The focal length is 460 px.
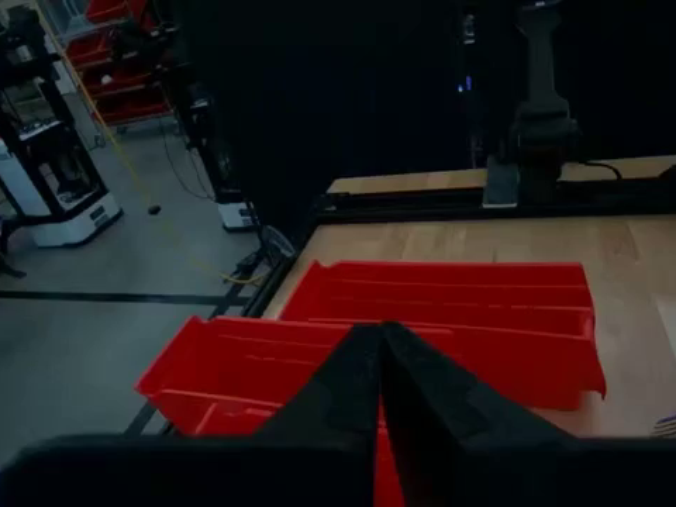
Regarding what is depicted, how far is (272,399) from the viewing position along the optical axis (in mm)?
510

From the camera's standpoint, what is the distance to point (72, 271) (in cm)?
314.2

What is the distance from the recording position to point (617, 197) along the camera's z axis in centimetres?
67.0

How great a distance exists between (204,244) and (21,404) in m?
1.359

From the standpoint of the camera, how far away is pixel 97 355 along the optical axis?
227.8cm

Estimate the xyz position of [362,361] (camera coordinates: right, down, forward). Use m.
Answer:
(0.004, 0.019, 0.081)

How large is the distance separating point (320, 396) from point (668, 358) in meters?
0.516

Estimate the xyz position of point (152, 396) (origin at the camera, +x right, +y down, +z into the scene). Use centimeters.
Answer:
(-17.5, 13.5, 42.5)

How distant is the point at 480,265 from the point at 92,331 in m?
2.522

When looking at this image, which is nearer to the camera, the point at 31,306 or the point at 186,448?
the point at 186,448

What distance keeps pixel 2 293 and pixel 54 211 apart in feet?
2.226

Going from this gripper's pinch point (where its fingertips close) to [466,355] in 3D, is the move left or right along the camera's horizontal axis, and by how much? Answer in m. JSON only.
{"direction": "right", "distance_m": 0.107}

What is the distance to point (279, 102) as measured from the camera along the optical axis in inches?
55.60

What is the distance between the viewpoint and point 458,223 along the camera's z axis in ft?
2.456

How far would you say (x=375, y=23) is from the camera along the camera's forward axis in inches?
47.86

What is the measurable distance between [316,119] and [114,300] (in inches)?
76.03

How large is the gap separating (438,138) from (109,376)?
72.01 inches

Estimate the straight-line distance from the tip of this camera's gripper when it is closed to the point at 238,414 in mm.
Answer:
315

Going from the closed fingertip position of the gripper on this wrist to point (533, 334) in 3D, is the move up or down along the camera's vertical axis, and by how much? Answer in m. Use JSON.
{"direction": "down", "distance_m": 0.046}

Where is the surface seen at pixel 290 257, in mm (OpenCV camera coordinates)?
(-78, 6, 752)

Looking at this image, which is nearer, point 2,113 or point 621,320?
point 621,320

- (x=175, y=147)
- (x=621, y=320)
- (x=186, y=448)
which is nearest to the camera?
(x=186, y=448)

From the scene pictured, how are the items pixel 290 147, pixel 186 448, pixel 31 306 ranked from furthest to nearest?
pixel 31 306 > pixel 290 147 > pixel 186 448

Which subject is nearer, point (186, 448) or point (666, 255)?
point (186, 448)

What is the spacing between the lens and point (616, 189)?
2.268 feet

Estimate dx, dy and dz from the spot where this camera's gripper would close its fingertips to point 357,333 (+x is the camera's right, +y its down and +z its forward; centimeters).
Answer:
(-0.5, -0.3, -1.3)

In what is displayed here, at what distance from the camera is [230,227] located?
10.093 feet
